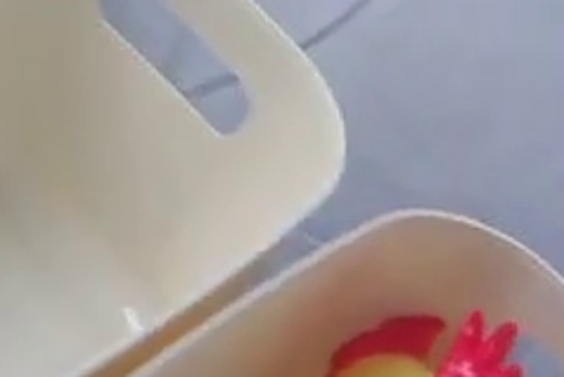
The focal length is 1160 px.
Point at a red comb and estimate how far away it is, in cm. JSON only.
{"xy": [408, 337], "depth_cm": 41.7}
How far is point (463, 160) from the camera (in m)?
0.58
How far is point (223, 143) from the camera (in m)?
0.43
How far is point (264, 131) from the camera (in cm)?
41.0
